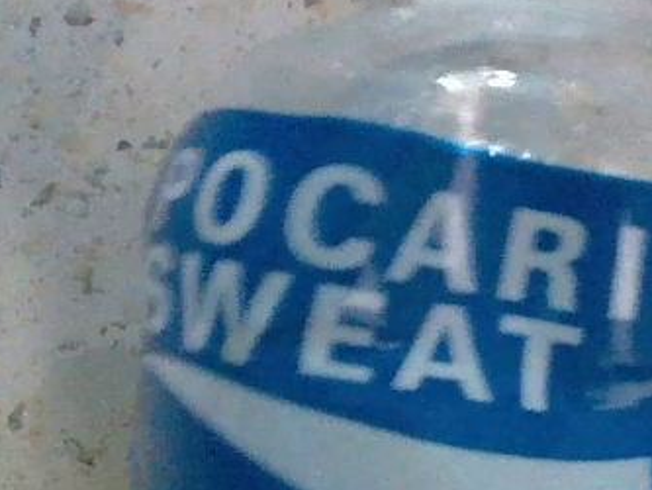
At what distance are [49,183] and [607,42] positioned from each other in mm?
70

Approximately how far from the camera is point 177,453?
2.61 inches

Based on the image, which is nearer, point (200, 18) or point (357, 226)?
point (357, 226)

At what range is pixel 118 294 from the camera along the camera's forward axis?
10.1cm

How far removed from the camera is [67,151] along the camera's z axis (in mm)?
100

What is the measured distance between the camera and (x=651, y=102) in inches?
3.28

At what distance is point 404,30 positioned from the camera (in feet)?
0.305

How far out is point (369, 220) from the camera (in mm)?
61

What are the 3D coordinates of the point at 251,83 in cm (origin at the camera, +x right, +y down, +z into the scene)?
(-0.9, -2.0, 9.7)

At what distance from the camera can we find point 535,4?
8.9 centimetres

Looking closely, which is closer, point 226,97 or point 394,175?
point 394,175

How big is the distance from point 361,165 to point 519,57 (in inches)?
1.31

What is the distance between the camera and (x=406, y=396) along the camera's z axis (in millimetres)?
57

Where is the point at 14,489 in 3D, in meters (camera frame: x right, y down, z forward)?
(-0.039, 0.031, 0.102)

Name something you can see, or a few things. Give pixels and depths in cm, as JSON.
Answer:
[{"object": "bottle", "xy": [515, 453], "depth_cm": 5.5}]
